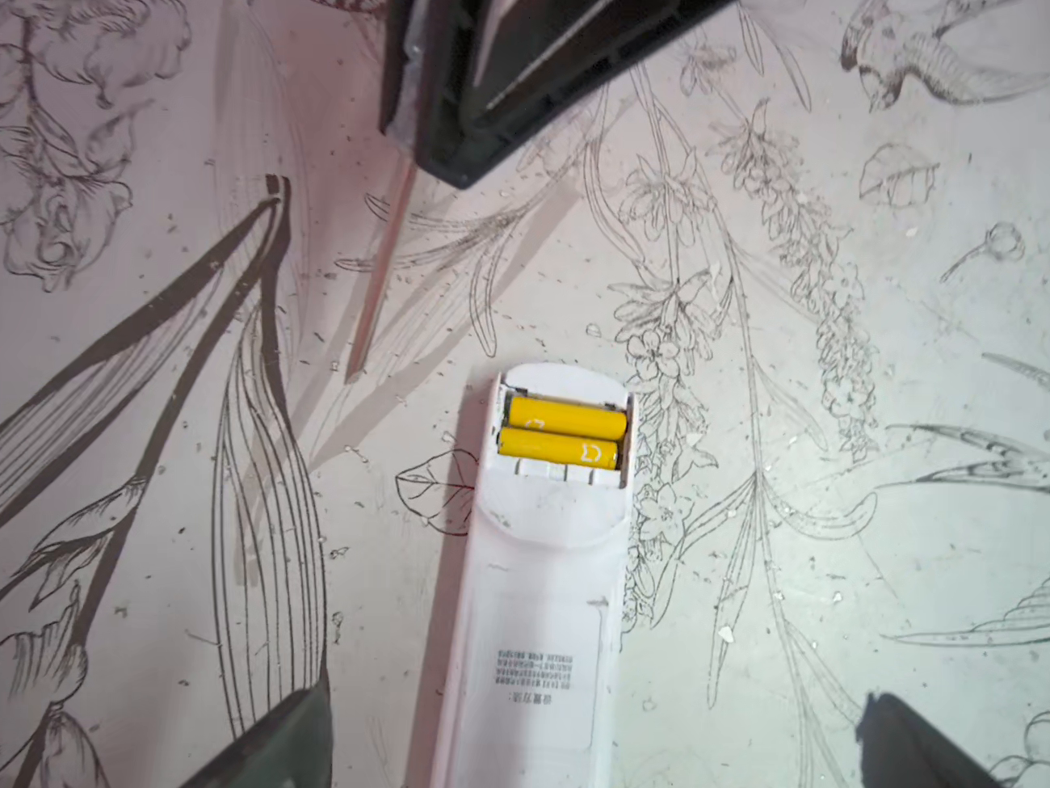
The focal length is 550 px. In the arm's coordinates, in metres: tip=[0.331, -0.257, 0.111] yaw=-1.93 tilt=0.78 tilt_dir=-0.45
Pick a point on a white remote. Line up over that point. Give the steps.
White remote: at (528, 655)
Where the gripper would land: (561, 672)
Gap right in the image ≈ -0.010 m
Gap up in the image ≈ 0.005 m
Image right, in the arm's axes = (cos(yaw), sin(yaw)) = (cos(-1.93), sin(-1.93)) = (-0.352, -0.936)
Image up, in the arm's axes = (-sin(yaw), cos(yaw)) = (0.936, -0.352)
Move = gap right × image right + gap up × image up = -0.010 × (-0.352, -0.936) + 0.005 × (0.936, -0.352) = (0.008, 0.008) m
New position = tip + move = (0.331, -0.257) + (0.008, 0.008) = (0.339, -0.249) m
Distance to move = √(0.008² + 0.008²) = 0.011 m
Lined up to begin with (within 0.02 m)? 0.011 < 0.02, so yes
